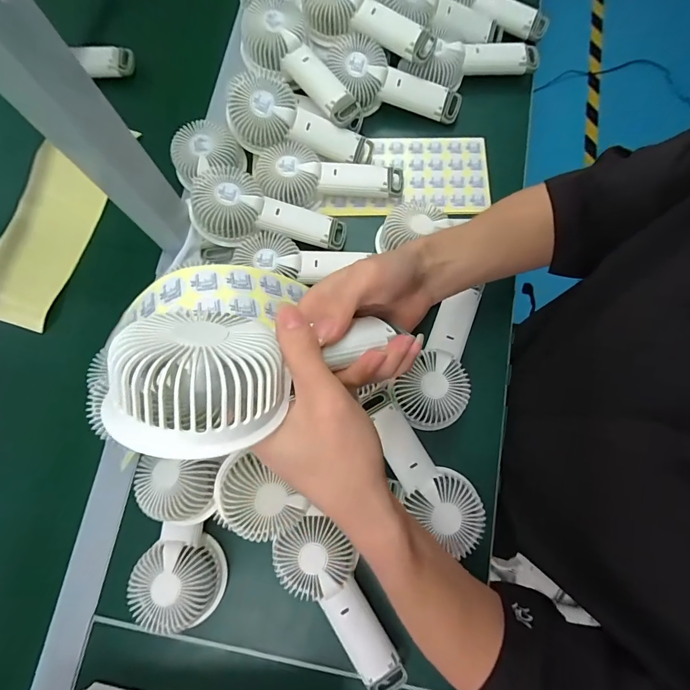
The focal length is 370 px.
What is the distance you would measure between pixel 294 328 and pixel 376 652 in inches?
13.60

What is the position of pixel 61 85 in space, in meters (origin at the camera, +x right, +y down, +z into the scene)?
(-0.189, -0.173, 0.249)

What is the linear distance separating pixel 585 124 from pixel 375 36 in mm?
1220

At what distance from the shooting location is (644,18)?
51.40 inches

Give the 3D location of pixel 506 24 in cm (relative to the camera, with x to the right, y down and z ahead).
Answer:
(22.3, -44.2, 51.5)

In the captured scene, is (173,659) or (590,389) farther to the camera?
(173,659)

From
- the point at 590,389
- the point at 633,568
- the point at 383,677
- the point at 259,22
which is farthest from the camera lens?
the point at 259,22

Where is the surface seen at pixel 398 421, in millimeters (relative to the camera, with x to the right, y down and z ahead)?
(60, 87, 423)

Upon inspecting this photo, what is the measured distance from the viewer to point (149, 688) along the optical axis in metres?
0.380

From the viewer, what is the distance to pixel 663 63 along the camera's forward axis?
50.16 inches

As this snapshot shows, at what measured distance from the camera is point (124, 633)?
0.386 metres

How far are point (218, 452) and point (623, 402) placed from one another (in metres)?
0.253

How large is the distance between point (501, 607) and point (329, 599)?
0.159 meters

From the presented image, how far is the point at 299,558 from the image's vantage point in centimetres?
36.5

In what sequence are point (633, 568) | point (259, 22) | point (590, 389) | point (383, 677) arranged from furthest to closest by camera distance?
point (259, 22) > point (383, 677) > point (590, 389) > point (633, 568)

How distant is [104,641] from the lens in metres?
0.381

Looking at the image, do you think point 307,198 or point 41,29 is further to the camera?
point 307,198

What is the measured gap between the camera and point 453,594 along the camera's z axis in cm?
24.8

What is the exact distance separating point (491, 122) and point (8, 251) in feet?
2.160

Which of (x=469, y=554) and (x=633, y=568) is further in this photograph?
(x=469, y=554)

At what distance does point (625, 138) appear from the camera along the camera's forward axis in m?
1.339

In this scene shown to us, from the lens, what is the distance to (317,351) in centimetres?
20.2

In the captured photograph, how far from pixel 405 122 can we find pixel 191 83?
39.4cm
